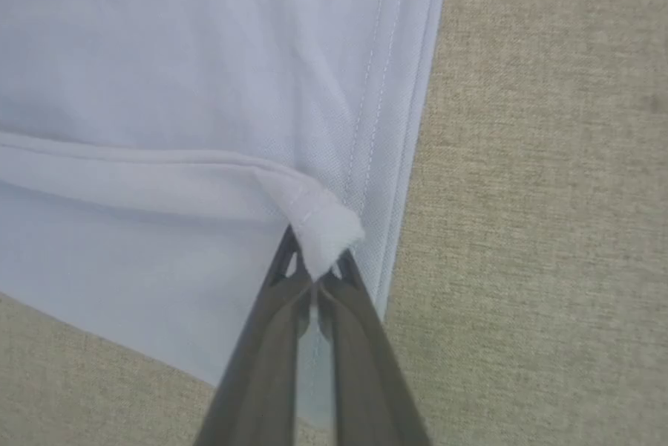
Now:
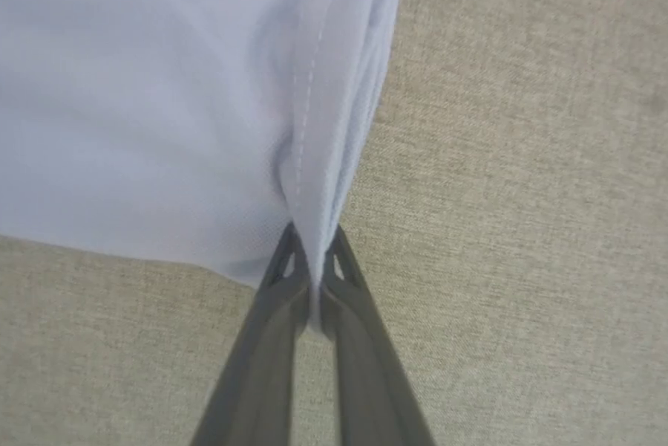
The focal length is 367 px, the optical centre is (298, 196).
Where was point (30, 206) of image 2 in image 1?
[154, 243]
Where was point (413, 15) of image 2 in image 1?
[465, 47]
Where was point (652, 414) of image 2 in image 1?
out of view
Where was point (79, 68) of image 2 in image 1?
[190, 131]
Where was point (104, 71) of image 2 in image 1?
[208, 131]
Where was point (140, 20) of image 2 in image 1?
[234, 89]
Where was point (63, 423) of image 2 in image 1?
out of view
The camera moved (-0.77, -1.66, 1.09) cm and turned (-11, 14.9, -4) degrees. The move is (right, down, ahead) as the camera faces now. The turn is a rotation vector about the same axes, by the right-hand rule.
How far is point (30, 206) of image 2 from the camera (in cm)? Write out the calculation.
Same point in image 1: (154, 243)
Lens distortion: small
Without the rotation = (154, 243) rotated by (11, -14.9, 4) degrees = (28, 158)
Disparity in y = 158 − 206 = -48 px
Pixels from centre = 158 − 196 = -38 px
Depth = (focal length × move down − pixels from centre × move ahead) ÷ disparity = (367 × (-1.66) − (-38) × 1.09) ÷ (-48) = (-609.22 − (-41.42)) ÷ (-48) = -567.8 ÷ (-48) = 11.8 cm
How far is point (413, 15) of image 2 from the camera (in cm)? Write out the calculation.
Same point in image 1: (465, 47)
Lens distortion: small
Without the rotation = (465, 47) rotated by (11, -14.9, 4) degrees = (382, -16)
Disparity in x = 382 − 413 = -31 px
Pixels from centre = 382 − 298 = 84 px
Depth = (focal length × move right − pixels from centre × move ahead) ÷ disparity = (367 × (-0.77) − 84 × 1.09) ÷ (-31) = (-282.59 − 91.56) ÷ (-31) = -374.15 ÷ (-31) = 12.1 cm
